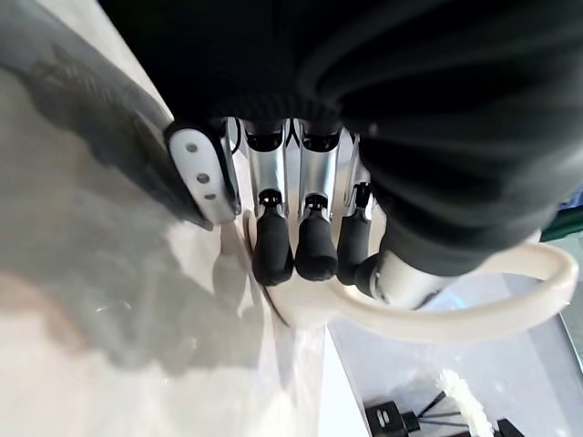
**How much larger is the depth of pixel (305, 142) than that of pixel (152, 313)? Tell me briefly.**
Pixel (305, 142) is 3.9 cm farther back.

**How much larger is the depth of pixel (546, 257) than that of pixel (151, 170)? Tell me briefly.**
Pixel (546, 257) is 4.6 cm farther back.

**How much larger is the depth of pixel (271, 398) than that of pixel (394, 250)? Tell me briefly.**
Pixel (271, 398) is 5.5 cm farther back.

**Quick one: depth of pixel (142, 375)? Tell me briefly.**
I'd estimate 7.0 cm.

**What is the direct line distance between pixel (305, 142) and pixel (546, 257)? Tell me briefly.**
Around 13.9 cm.

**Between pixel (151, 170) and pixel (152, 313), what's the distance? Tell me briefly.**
That's roughly 5.2 cm.

